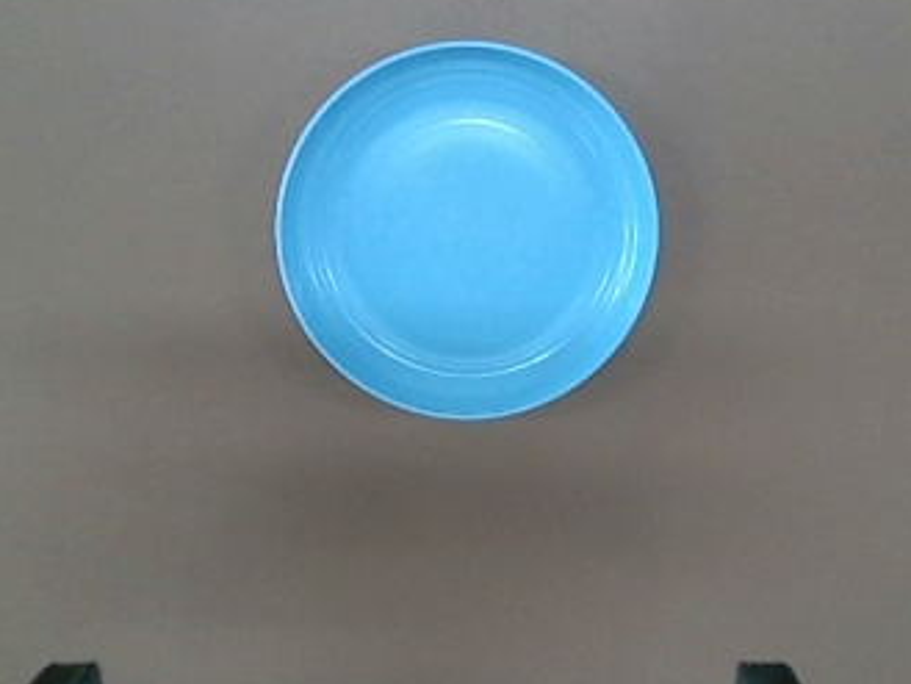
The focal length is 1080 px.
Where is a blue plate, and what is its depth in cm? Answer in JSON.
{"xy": [466, 228], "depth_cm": 56.9}
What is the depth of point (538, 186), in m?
0.565
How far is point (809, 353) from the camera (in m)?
0.592
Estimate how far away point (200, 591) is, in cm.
61.0
